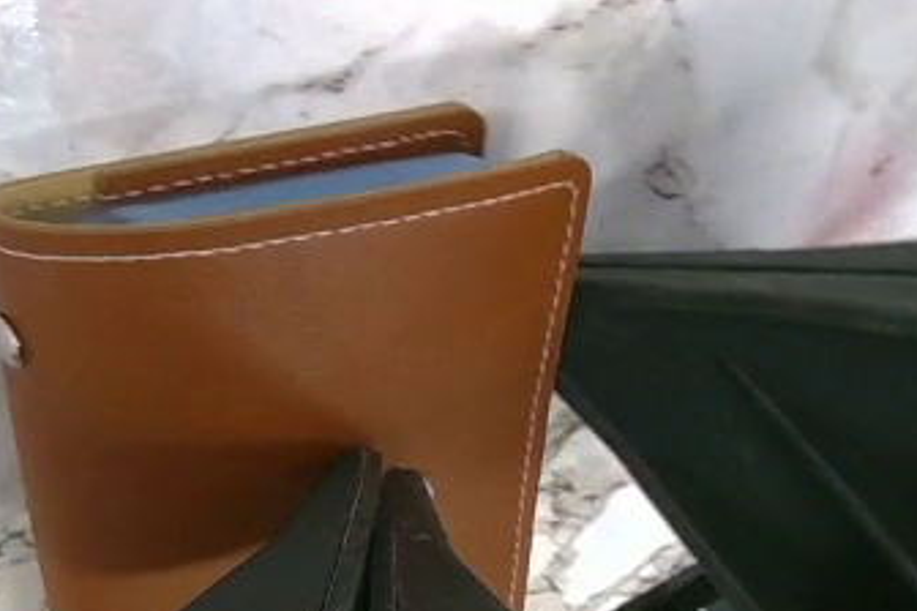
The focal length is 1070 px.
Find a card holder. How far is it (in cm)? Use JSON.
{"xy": [200, 361], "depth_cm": 12.9}
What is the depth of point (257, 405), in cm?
13.5
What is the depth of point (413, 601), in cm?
9.2
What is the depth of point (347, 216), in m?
0.127
